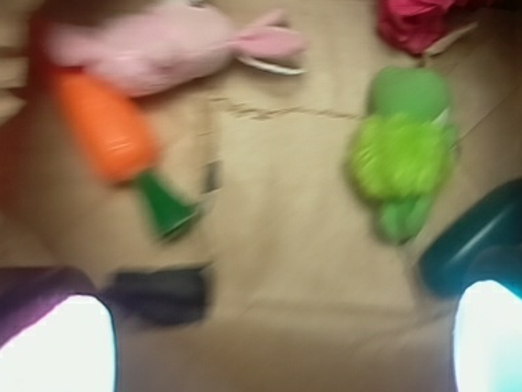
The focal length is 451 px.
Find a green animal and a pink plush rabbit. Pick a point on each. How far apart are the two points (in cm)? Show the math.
Green animal: pixel (401, 150), depth ≈ 18.9 cm
Pink plush rabbit: pixel (169, 42), depth ≈ 19.5 cm
Difference in the image plane ≈ 11.0 cm
Depth difference = 19.5 − 18.9 = 0.6 cm
Total distance = √(difference in the image plane² + depth difference²) = √(11.0² + 0.6²) = 11.0 cm
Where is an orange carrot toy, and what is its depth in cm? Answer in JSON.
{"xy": [114, 137], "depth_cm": 20.1}
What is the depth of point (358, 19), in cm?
23.1
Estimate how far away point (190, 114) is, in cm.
22.1
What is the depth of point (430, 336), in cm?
20.3
